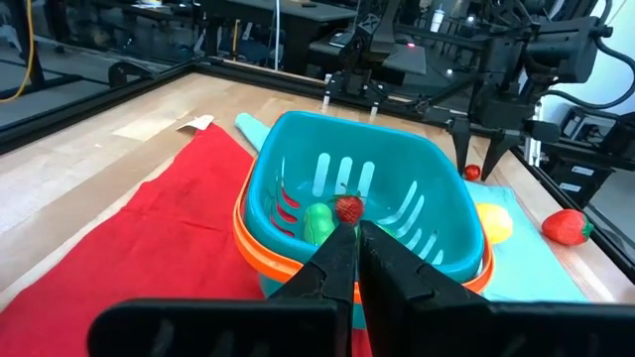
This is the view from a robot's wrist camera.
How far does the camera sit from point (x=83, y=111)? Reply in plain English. I'd estimate 42.7 cm.
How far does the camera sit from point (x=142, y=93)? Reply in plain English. I'd estimate 54.1 cm.
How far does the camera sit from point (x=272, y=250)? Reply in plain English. I'd estimate 17.6 cm.
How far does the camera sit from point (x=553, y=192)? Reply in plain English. I'd estimate 53.2 cm.
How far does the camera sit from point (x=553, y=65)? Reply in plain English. I'd estimate 38.7 cm.
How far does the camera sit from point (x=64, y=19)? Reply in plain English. I'd estimate 325.9 cm.
